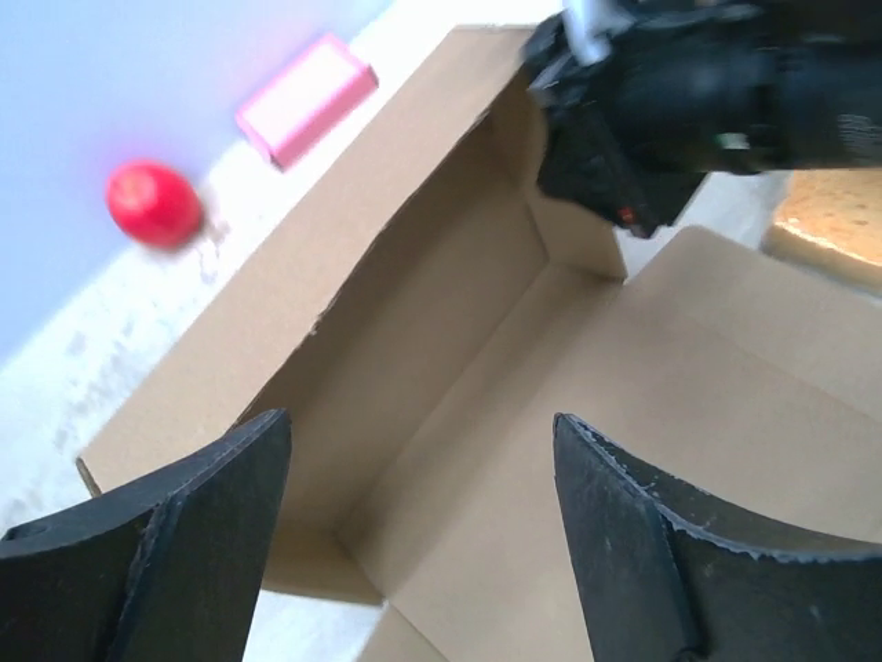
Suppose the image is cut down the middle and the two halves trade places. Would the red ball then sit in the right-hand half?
Yes

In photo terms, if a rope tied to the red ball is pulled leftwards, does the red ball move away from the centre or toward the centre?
Away from the centre

